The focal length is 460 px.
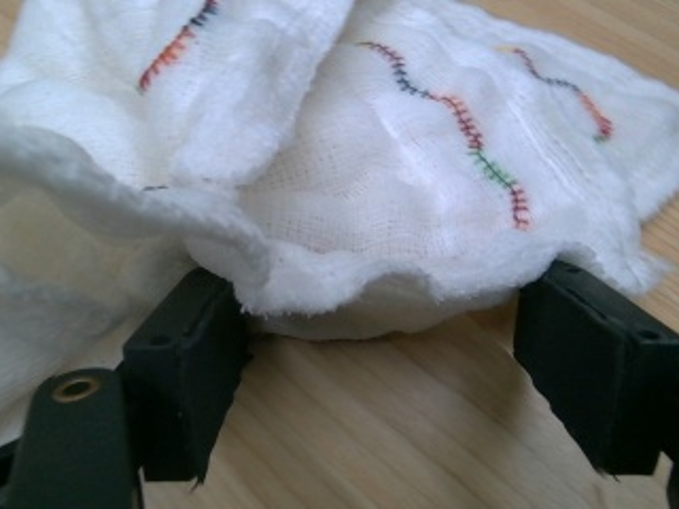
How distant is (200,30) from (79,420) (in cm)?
7.0

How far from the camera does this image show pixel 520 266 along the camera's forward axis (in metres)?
0.083

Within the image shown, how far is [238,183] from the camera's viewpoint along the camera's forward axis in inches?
3.13

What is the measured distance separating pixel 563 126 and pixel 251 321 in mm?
85

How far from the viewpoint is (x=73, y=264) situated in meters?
0.085

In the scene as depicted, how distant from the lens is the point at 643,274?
0.101m

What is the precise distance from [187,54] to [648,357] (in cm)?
9.0

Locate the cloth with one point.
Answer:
(393, 179)

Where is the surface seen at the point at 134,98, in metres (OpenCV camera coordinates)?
(-0.042, -0.032, 0.096)

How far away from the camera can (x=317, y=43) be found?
0.093m

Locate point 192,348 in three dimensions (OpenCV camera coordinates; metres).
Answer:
(-0.020, 0.013, 0.064)

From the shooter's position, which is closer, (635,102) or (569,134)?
(569,134)

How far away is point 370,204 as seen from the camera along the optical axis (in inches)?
3.58

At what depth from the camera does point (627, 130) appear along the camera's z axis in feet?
0.425

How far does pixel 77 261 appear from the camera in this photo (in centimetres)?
8.5

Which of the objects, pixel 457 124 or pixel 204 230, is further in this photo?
pixel 457 124

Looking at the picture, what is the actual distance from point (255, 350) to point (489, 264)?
0.054 metres

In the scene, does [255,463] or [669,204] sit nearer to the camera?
[255,463]
